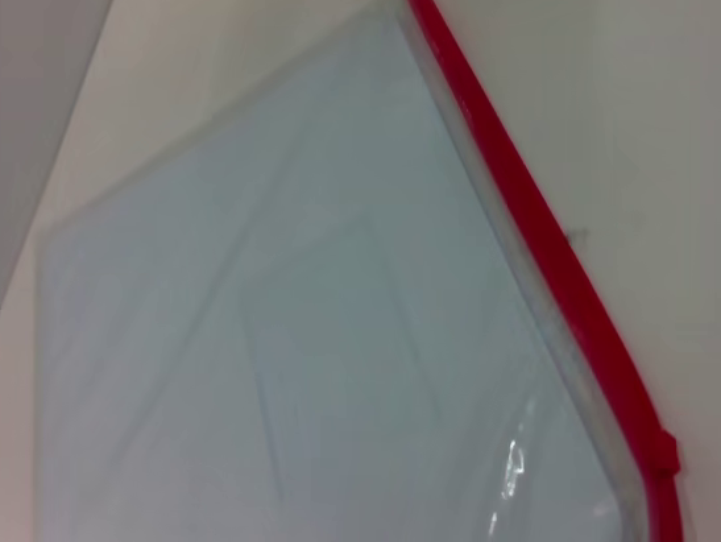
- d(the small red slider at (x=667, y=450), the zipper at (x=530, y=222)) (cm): 8.9
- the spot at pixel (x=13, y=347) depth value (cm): 44.5
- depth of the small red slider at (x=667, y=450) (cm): 22.2
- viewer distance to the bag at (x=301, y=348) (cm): 31.8
